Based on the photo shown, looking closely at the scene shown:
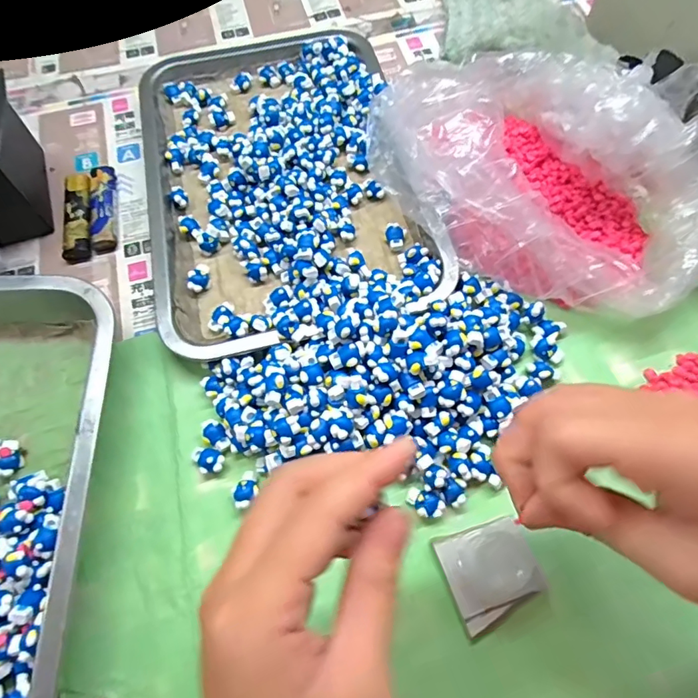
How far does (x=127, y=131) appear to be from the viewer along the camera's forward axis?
43.0 centimetres

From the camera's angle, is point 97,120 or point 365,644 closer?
point 365,644

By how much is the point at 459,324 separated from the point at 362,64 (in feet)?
0.894

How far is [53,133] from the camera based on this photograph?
43.0 cm

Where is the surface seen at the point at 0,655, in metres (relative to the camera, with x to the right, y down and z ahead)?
(-0.178, 0.157, 0.244)

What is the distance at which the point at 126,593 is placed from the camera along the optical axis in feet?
0.889

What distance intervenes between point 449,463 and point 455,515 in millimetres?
30

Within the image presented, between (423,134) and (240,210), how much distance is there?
15.1 centimetres

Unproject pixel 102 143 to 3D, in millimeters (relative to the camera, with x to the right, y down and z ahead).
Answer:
(-218, -182, 423)

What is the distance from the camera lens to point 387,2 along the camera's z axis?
1.629ft

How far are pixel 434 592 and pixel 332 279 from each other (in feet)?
0.683

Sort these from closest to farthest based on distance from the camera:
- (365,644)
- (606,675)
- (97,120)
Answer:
(365,644) → (606,675) → (97,120)

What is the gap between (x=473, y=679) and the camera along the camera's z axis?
245mm

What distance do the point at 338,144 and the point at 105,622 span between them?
371mm

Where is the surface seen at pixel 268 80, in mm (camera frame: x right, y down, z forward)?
(-75, -249, 443)

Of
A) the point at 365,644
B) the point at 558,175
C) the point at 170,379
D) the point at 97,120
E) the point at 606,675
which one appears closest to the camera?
the point at 365,644

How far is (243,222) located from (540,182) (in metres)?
0.225

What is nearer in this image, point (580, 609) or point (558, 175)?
point (580, 609)

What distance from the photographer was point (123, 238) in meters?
0.378

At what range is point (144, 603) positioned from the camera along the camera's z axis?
269mm

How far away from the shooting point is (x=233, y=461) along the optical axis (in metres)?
0.300

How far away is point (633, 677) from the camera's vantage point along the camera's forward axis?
24.8cm

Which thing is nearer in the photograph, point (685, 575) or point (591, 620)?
point (685, 575)
